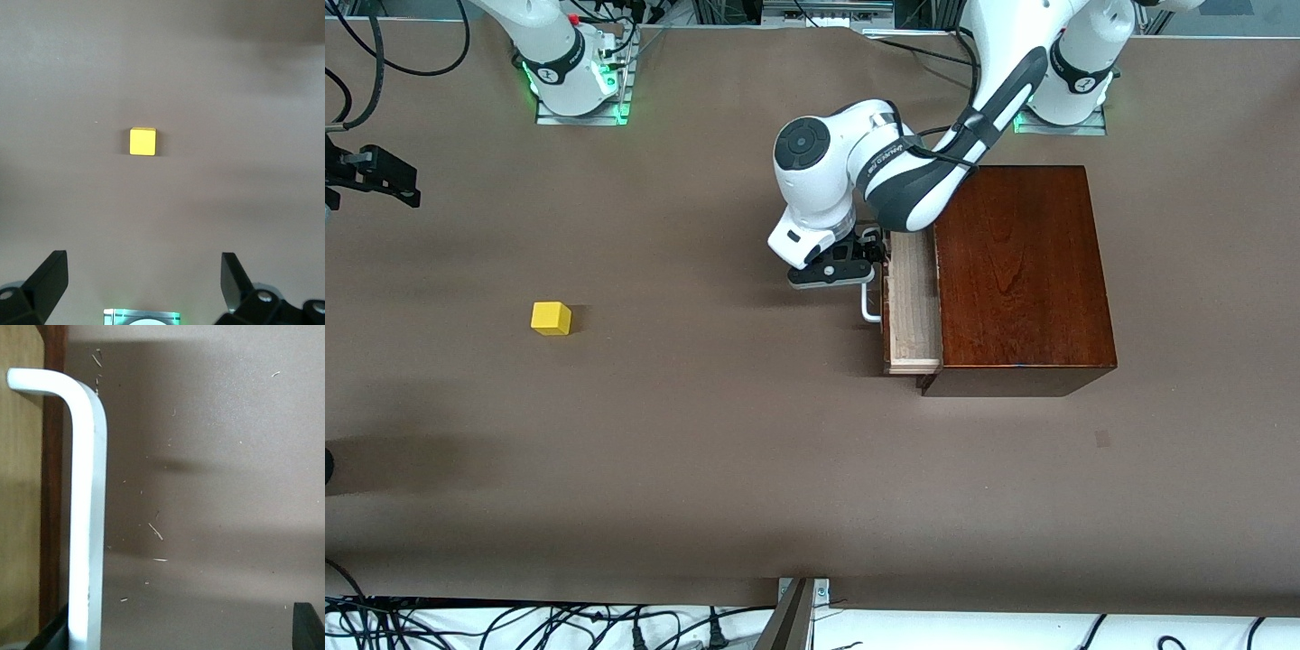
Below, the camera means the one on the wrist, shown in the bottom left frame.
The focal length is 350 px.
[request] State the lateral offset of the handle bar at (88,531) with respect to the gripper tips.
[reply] Left 3.1cm.
